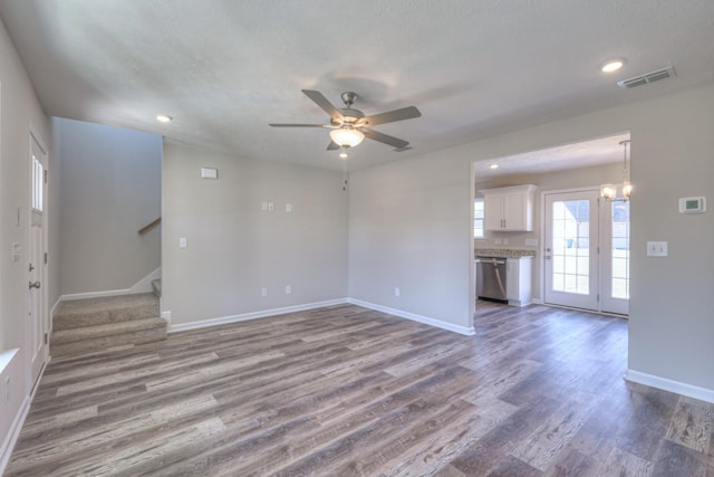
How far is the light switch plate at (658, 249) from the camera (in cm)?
284.7
